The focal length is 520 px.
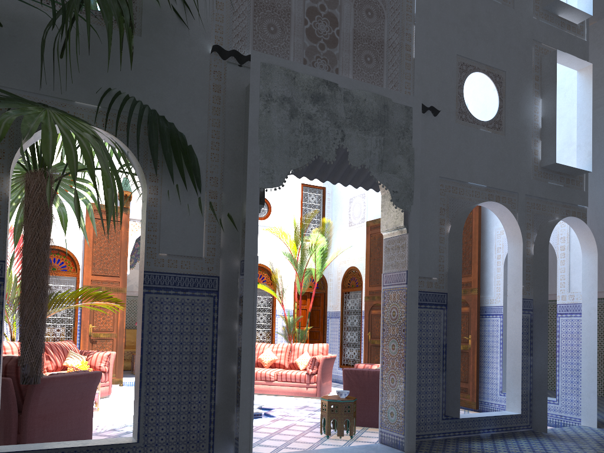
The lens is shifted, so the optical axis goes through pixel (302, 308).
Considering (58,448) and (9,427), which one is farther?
(9,427)

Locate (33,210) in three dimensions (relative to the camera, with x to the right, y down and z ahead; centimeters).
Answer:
(-154, -56, 296)

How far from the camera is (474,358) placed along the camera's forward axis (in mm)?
5756

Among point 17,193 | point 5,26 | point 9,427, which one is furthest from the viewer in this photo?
point 17,193

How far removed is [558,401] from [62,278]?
7.94 m

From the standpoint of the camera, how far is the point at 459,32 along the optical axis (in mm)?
4078

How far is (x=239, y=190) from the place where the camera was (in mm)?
3223

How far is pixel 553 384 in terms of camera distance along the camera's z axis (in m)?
7.56

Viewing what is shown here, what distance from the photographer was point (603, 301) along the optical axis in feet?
22.8

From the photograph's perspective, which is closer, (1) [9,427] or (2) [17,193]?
(1) [9,427]

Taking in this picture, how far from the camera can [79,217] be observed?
7.47 feet

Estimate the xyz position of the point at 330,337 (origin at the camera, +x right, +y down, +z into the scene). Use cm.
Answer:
(48, 49, 883)

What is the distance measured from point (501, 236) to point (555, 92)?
1.63 m

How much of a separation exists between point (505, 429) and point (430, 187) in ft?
6.72

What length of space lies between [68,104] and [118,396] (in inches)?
171

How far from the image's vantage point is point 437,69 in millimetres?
3969

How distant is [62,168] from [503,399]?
4.71 m

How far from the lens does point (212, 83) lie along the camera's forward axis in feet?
10.3

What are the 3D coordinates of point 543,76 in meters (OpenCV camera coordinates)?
(2.11, -2.02, 4.51)

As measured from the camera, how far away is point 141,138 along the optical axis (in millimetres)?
2943

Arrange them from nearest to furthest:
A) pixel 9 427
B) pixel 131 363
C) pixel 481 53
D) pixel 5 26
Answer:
pixel 5 26
pixel 9 427
pixel 481 53
pixel 131 363

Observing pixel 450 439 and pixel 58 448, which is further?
pixel 450 439

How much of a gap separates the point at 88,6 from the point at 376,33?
2197 millimetres
